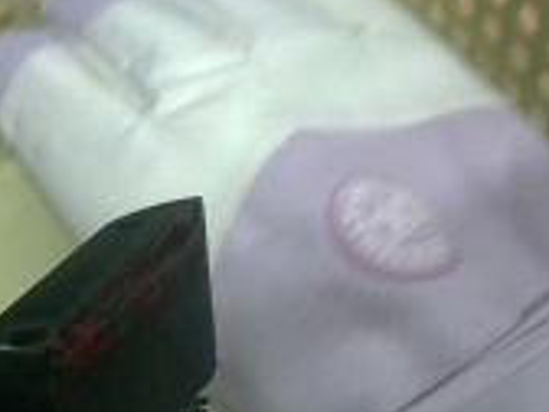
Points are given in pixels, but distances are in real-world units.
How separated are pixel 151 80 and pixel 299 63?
3.6cm

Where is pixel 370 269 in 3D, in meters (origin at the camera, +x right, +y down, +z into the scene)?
(0.020, 0.013, 0.144)

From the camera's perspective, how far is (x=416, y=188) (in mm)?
163

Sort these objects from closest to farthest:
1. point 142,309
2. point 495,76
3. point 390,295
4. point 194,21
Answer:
point 142,309
point 390,295
point 194,21
point 495,76

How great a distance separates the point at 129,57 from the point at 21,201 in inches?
3.49

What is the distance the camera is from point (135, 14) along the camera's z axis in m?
0.203

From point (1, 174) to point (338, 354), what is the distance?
0.550 ft

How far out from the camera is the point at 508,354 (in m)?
0.134

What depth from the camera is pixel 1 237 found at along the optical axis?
25.3cm

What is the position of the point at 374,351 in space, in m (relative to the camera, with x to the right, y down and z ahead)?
(0.020, 0.029, 0.140)

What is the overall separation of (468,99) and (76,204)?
0.099 m

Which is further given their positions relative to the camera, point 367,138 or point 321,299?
point 367,138

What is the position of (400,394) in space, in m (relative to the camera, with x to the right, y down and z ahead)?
(0.025, 0.037, 0.137)

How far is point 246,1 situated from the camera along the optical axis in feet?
0.660

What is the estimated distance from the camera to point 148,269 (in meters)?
0.075

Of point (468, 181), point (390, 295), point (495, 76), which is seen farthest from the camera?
point (495, 76)

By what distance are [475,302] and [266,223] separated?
1.86 inches

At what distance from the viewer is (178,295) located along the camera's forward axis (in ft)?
0.262

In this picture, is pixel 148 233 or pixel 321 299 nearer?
pixel 148 233

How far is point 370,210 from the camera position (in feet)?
0.502

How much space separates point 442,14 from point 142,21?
0.356ft

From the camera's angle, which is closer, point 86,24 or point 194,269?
point 194,269

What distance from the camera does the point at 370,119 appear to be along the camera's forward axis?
6.88 inches
